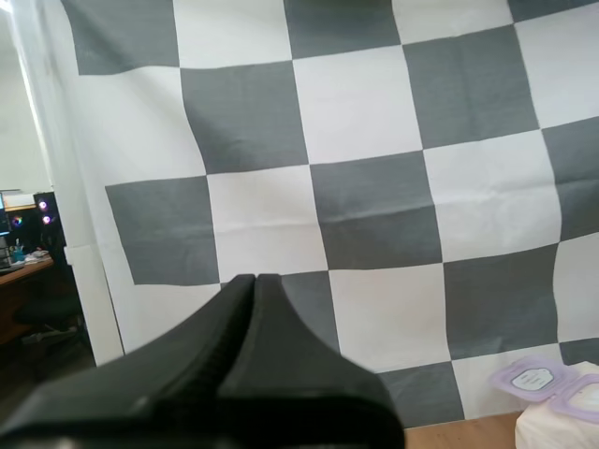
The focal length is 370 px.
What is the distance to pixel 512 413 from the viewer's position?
0.500 meters

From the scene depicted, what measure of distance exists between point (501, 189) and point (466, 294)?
5.23 inches

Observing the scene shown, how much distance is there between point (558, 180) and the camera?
41.7cm

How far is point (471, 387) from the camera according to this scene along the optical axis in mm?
467

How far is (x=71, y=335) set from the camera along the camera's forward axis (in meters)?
2.372

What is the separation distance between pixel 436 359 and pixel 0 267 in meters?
2.446

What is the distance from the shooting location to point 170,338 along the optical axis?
8.1cm

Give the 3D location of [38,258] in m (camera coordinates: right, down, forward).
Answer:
(-1.614, 0.213, 2.175)

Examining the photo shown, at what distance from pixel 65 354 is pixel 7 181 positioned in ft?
3.982

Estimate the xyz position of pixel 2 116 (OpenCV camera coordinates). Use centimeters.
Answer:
(-199.7, -70.5, 237.1)

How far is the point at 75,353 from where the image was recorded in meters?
2.297

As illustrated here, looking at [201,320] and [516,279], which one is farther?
[516,279]

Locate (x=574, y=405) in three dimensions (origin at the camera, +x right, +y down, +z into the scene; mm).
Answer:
(309, 210, 415)

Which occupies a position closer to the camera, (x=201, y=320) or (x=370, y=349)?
(x=201, y=320)

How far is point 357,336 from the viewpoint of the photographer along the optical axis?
445 mm

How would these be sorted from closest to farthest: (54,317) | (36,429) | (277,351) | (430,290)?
(36,429), (277,351), (430,290), (54,317)

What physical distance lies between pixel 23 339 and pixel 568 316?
300.6 cm

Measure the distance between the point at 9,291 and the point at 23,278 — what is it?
0.105 meters

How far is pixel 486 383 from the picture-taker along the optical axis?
0.468 m

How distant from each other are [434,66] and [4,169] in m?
2.957

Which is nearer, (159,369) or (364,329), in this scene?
(159,369)

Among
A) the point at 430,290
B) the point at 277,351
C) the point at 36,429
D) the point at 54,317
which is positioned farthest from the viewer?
the point at 54,317

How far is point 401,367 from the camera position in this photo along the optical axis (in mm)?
460
